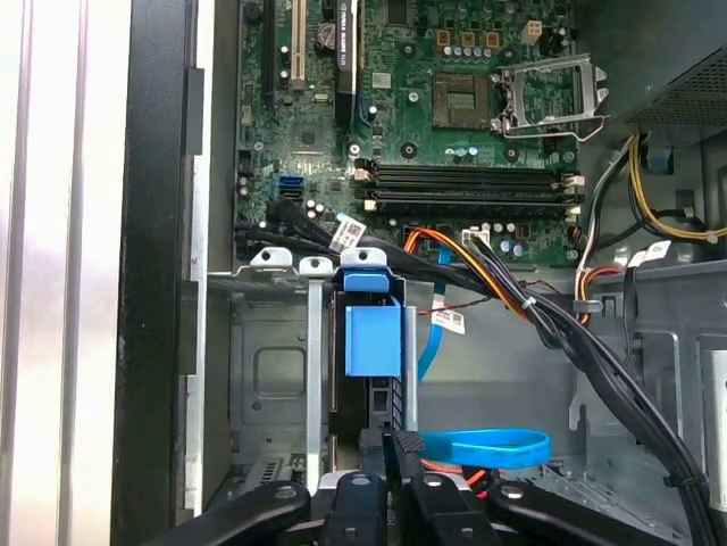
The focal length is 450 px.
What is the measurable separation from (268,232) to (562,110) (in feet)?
0.76

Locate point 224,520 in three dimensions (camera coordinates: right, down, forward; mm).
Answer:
(-29, 51, 94)

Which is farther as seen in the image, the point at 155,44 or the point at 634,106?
the point at 634,106

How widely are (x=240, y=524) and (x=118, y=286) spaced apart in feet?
0.30

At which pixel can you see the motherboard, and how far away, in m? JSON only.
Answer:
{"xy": [454, 102], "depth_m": 0.324}

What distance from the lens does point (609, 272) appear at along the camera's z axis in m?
0.29

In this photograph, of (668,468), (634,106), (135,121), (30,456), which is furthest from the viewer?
(30,456)

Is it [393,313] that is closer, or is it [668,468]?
[393,313]

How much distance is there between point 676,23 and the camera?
0.24m

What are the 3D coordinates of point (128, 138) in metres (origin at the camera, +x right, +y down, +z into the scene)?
(-0.078, -0.047, 0.150)

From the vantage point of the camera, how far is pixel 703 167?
0.35 meters

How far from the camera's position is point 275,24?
1.029 feet

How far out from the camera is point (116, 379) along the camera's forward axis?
0.14 metres

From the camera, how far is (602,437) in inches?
11.76

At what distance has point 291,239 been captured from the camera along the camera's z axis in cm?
25.5

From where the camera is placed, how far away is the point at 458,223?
1.018 feet

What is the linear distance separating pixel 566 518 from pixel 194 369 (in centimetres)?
11.7

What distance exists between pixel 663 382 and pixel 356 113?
277mm
